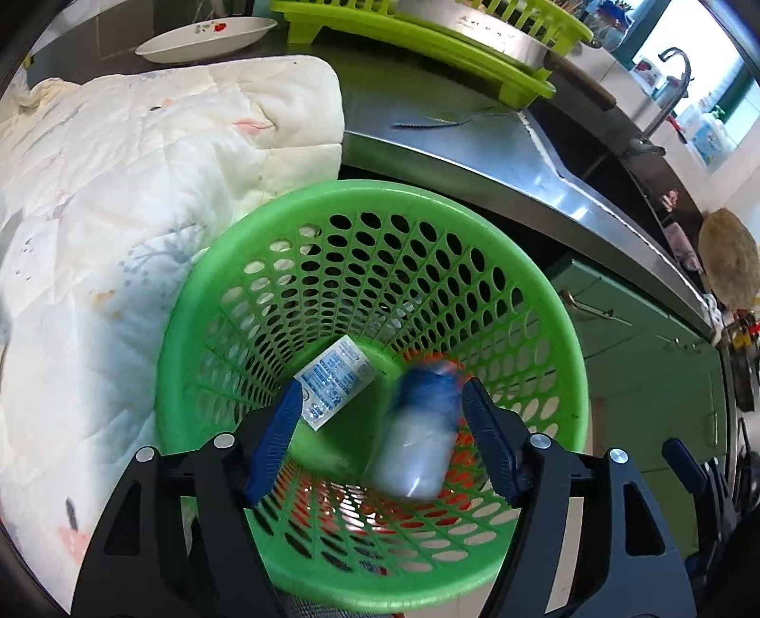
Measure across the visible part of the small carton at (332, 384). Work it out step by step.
Physical size ≈ 6.5 cm
Opposite edges: (312, 361), (348, 403)
Size in the image = √((348 − 312)² + (403 − 361)²) = 55 px
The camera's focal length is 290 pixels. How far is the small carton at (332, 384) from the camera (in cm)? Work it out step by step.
Distance from the camera = focal length × physical size ÷ size in the image = 290 × 6.5 ÷ 55 = 34.3 cm
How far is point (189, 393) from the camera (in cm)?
11.7
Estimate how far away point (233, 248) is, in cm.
14.6
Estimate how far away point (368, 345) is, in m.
0.39
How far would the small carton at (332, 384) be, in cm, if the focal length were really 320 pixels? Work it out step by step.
Distance from the camera = focal length × physical size ÷ size in the image = 320 × 6.5 ÷ 55 = 37.8 cm
